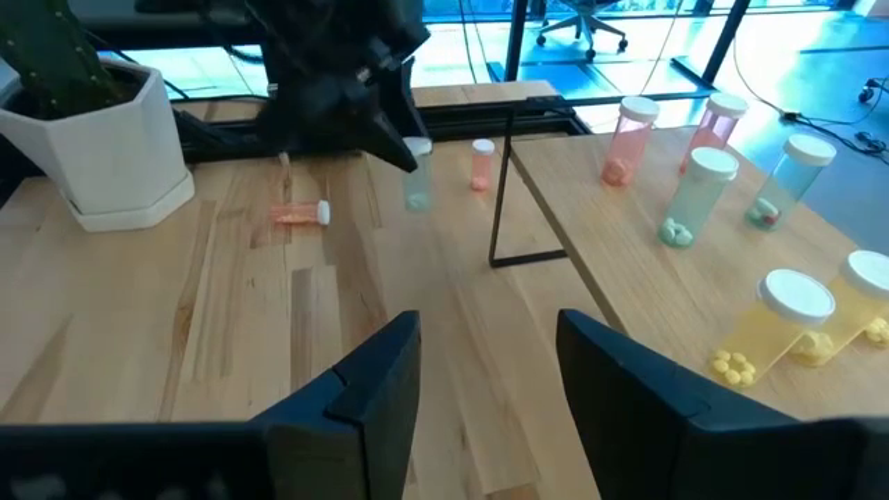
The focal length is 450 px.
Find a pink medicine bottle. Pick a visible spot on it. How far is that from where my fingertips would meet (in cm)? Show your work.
Where the fingertips would meet: pixel (496, 327), depth ≈ 10.9 cm
Pink medicine bottle: pixel (641, 110), depth ≈ 30.4 cm
Ahead = object depth − fingertip depth = 30.4 − 10.9 = 19.5 cm
Right of the fingertips ≈ 11.7 cm
Down from the fingertips ≈ -11.3 cm
Straight-line distance = √(ahead² + right² + down²) = √(19.5² + 11.7² + (-11.3)²) = 25.4 cm
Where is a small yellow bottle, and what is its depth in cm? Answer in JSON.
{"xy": [795, 306], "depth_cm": 18.1}
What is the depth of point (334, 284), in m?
0.45
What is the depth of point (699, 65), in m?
3.18
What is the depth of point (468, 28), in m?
3.50
